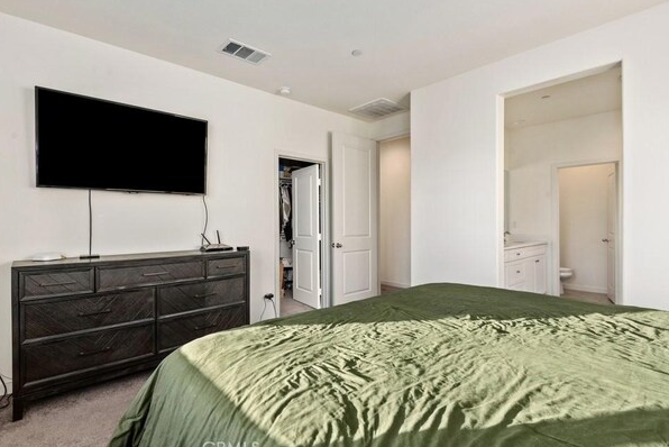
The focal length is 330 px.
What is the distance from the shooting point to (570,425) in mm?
711

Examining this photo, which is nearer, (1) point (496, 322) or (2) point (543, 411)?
(2) point (543, 411)

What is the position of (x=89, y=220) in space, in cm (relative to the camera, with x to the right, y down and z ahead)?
(-192, -2, 254)

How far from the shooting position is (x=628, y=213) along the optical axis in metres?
2.43

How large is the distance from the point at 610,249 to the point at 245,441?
19.9 feet

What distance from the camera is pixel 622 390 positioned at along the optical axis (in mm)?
848

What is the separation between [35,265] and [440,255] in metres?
3.29

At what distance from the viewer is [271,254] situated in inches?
146

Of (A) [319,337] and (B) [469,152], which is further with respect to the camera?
(B) [469,152]

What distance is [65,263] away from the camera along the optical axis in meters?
2.09

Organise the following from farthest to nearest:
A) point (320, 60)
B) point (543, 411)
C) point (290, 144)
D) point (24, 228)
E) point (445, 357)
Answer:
point (290, 144), point (320, 60), point (24, 228), point (445, 357), point (543, 411)

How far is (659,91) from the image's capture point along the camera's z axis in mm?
2311

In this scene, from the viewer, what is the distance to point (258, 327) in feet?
4.38

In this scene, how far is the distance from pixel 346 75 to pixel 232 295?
2361 millimetres

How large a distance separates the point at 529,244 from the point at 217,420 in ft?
14.9

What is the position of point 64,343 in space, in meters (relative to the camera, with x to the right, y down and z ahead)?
(-1.73, 0.76, 2.08)

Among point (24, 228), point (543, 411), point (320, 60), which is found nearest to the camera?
point (543, 411)

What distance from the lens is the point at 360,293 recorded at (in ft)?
14.8

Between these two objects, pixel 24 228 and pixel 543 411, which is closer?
pixel 543 411

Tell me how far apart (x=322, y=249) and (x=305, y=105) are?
184 cm

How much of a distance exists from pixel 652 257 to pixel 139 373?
12.7 ft

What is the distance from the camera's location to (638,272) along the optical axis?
2.39 m

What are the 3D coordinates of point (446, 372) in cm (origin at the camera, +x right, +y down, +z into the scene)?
(32, 43, 96)
